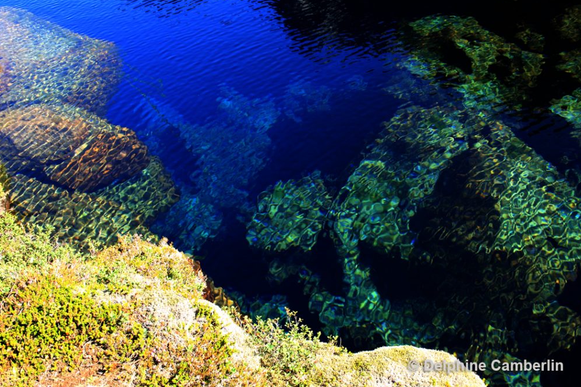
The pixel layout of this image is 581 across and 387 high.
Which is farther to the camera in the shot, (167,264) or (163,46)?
(163,46)

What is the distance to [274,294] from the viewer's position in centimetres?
1829

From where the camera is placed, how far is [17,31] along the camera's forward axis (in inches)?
2392

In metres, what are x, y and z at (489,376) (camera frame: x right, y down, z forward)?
(7.19, 6.64, 13.37)

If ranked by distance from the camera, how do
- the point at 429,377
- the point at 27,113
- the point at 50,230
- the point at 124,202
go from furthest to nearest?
the point at 27,113
the point at 124,202
the point at 50,230
the point at 429,377

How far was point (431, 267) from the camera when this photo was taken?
17.3m

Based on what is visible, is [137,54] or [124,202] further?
[137,54]

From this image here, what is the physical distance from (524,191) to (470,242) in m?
4.62

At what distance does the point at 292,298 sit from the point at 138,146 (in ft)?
65.9

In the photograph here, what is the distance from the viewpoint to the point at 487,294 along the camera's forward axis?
51.3 feet

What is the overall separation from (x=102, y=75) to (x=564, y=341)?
156 feet

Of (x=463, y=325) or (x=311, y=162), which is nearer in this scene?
(x=463, y=325)

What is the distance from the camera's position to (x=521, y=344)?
46.0 feet

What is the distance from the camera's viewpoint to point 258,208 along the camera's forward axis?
23044mm

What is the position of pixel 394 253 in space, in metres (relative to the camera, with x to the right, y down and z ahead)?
(5.19, 3.01, 18.43)

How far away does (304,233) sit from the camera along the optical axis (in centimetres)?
2059

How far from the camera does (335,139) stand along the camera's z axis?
1062 inches

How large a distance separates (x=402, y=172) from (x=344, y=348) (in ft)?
38.4

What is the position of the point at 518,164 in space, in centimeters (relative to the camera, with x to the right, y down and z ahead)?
(1286, -163, 2083)

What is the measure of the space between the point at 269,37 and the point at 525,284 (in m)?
38.7

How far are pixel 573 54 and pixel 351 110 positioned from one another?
17.0 meters

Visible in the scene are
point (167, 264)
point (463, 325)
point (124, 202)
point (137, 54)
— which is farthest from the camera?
point (137, 54)

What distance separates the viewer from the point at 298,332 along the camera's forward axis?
633 inches
